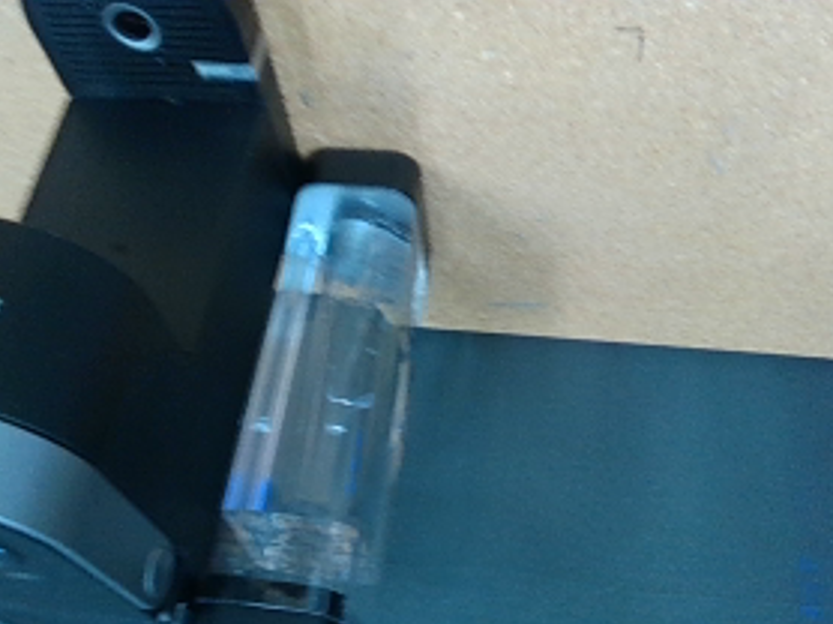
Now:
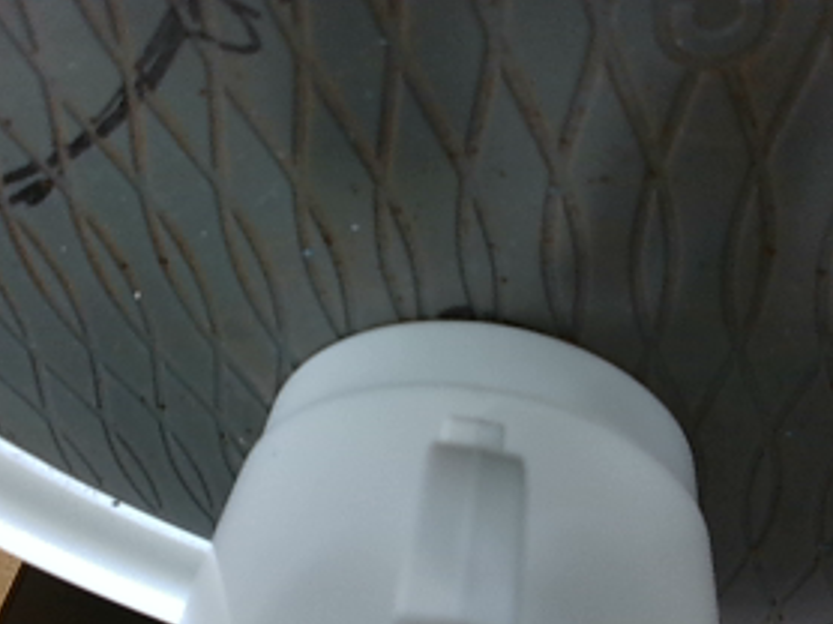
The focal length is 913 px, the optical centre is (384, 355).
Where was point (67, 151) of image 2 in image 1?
out of view
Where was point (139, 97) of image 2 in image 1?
out of view
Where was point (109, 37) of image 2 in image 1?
out of view
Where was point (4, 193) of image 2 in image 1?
out of view
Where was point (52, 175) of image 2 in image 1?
out of view
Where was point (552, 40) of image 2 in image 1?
out of view
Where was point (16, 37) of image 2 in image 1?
out of view
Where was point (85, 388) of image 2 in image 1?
out of view
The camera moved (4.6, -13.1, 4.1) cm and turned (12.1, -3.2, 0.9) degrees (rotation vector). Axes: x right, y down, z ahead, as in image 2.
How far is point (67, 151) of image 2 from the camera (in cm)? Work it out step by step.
In image 1: out of view, so can't triangulate
Estimated depth ≈ 10.9 cm
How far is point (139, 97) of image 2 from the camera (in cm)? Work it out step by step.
In image 1: out of view, so can't triangulate
Estimated depth ≈ 10.2 cm
